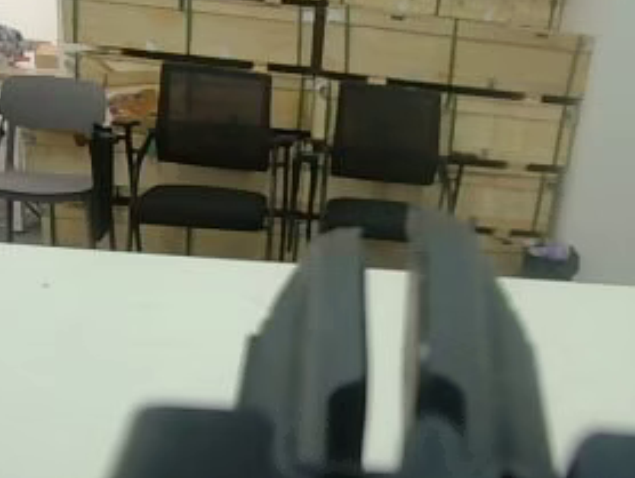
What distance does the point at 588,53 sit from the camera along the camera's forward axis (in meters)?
2.75

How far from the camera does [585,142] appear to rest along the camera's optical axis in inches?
106.63

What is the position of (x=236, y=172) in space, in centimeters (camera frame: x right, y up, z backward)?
(-30.6, 25.0, -264.4)

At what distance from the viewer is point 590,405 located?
15.90 inches

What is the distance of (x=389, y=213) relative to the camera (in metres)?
2.60

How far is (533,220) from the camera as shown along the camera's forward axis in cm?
294.3

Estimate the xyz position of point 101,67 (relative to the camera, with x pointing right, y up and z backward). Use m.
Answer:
(-0.832, 0.660, -2.779)

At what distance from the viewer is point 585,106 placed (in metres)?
2.69

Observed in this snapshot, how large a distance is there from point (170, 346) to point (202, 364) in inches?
1.43

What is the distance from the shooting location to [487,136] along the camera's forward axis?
288.7 centimetres

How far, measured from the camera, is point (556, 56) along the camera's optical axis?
2.82m

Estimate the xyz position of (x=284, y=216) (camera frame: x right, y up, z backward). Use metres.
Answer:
(-0.128, 0.087, -2.679)

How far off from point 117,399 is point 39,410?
0.130ft

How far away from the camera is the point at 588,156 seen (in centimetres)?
271.4
